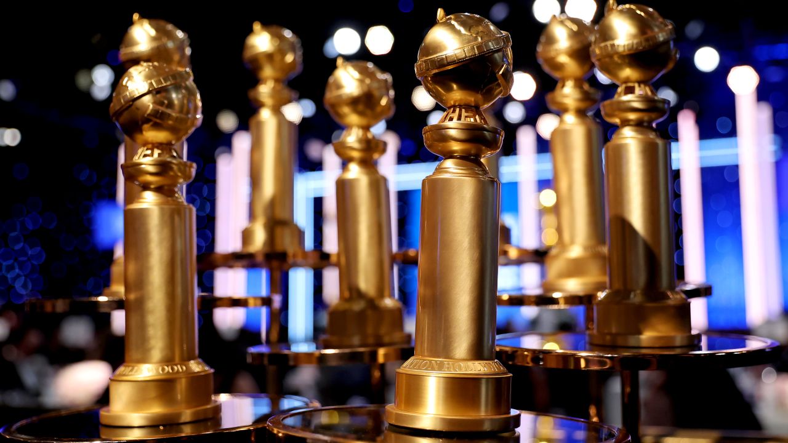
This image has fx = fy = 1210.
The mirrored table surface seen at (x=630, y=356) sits thirty-seven inches from the camera.
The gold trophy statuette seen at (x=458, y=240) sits thirty-three inches from the camera.
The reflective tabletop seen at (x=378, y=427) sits thirty-four inches from the camera.
